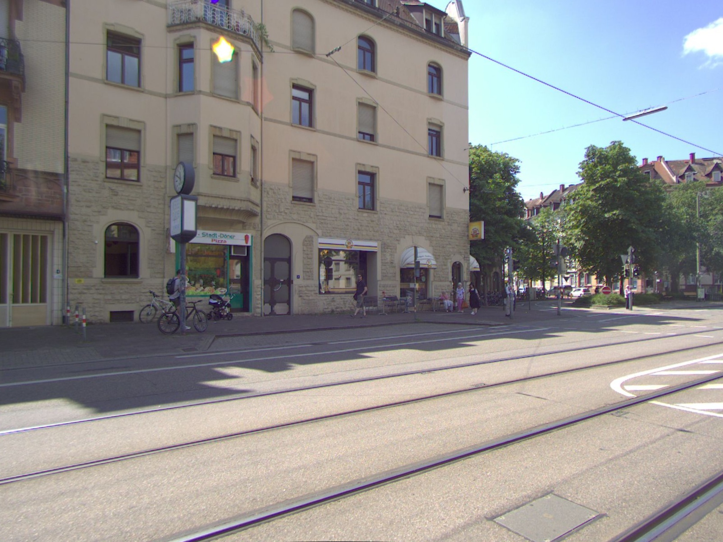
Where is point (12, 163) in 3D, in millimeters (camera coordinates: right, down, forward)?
(-11554, -3440, 14291)

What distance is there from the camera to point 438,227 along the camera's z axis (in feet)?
86.2

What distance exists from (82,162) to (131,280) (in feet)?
14.3

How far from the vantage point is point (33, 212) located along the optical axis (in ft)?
45.4

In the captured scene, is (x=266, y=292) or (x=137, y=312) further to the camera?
(x=266, y=292)

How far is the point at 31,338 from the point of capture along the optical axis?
37.4 ft

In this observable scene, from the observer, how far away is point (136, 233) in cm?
1652

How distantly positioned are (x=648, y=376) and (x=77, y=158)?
692 inches

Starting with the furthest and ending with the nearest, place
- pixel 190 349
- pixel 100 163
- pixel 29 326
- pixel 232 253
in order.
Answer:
pixel 232 253, pixel 100 163, pixel 29 326, pixel 190 349

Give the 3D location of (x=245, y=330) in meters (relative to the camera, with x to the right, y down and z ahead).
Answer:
(-3.81, 1.86, 14.36)

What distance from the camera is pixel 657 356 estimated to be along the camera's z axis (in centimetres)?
904

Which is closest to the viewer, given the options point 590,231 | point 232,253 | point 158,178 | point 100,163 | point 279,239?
point 100,163

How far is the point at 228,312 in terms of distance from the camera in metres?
18.4

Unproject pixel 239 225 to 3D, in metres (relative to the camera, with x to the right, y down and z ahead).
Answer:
(-5.23, -1.87, 18.86)

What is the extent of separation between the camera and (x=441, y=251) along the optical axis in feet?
86.3

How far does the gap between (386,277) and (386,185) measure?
4.71 m

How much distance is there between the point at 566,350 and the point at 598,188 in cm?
3272

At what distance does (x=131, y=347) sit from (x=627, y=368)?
10.9 m

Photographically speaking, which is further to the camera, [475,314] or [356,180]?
[356,180]

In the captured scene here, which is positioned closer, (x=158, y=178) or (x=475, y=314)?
(x=158, y=178)

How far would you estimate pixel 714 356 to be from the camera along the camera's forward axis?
29.8 ft

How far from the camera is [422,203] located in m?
25.6

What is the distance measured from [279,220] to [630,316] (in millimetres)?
16607
